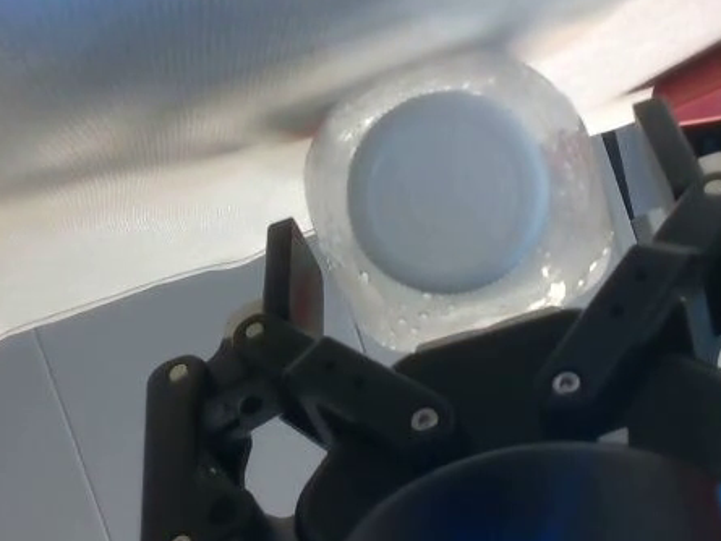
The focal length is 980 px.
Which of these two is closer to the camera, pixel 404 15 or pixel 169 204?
pixel 404 15

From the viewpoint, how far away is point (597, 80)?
0.375 meters

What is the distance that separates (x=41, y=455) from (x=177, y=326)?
0.797 ft

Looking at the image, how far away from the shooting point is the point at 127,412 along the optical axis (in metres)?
1.295

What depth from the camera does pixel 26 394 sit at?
127.6 cm

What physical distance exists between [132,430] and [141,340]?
119mm

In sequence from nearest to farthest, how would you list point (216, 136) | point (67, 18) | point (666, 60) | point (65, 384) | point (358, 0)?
1. point (67, 18)
2. point (358, 0)
3. point (216, 136)
4. point (666, 60)
5. point (65, 384)

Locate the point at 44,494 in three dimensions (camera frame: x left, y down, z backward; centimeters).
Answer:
(41.3, 29.4, -127.7)

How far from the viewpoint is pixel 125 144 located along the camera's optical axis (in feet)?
0.644

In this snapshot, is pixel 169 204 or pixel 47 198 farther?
pixel 169 204

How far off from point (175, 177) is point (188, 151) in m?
0.031

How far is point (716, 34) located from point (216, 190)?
7.52 inches

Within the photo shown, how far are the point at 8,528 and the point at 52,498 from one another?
67mm

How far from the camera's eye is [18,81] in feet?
0.438

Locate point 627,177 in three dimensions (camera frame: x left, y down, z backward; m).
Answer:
(-0.384, -0.133, -1.434)

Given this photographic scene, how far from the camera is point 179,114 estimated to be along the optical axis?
0.185 meters

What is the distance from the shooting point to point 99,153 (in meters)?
0.195

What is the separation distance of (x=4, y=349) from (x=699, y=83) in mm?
1056

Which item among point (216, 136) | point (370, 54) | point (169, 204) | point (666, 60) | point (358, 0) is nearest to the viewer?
point (358, 0)

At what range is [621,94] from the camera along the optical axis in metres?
0.475

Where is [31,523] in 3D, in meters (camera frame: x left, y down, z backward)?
(0.429, 0.331, -1.274)

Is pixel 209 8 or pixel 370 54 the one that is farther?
pixel 370 54

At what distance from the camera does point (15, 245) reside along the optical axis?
0.915ft
